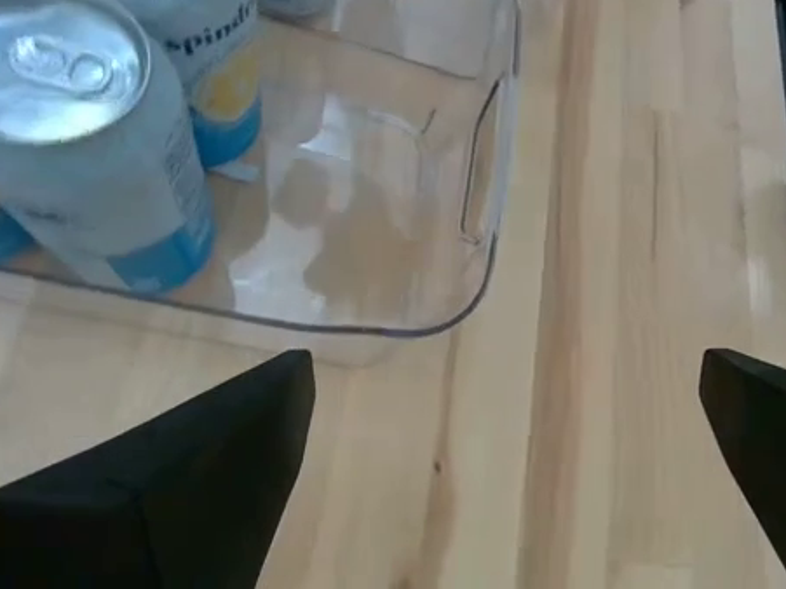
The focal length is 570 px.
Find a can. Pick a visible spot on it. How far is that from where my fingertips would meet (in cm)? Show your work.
Where the fingertips would meet: pixel (508, 378), depth ~ 11.0 cm
Can: pixel (54, 98), depth ~ 14.9 cm
Ahead = object depth - fingertip depth = 14.9 - 11.0 = 3.9 cm
Right of the fingertips ~ -11.7 cm
Down from the fingertips ~ -6.7 cm
Straight-line distance = sqrt(ahead**2 + right**2 + down**2) = sqrt(3.9**2 + (-11.7)**2 + (-6.7)**2) = 14.0 cm
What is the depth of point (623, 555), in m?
0.28
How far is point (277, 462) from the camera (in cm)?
9.5
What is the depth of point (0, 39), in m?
0.15
